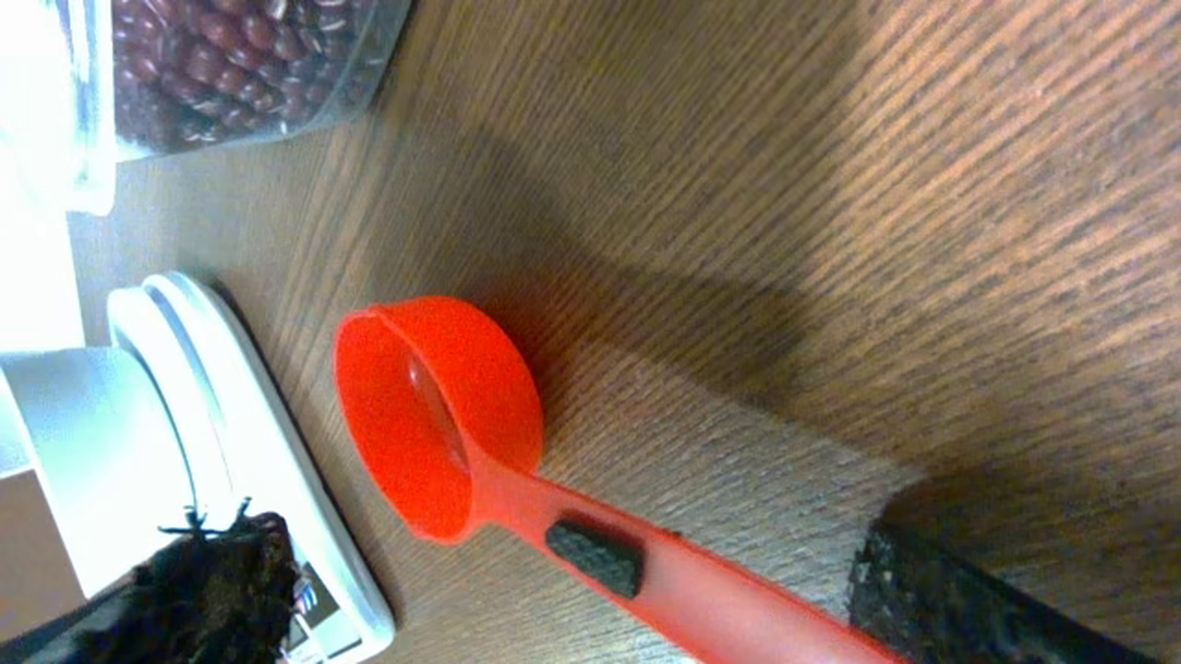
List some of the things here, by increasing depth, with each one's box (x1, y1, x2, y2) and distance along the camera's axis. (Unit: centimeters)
- clear coffee bean container: [0, 0, 410, 214], 9.4 cm
- white kitchen scale: [107, 273, 395, 664], 25.9 cm

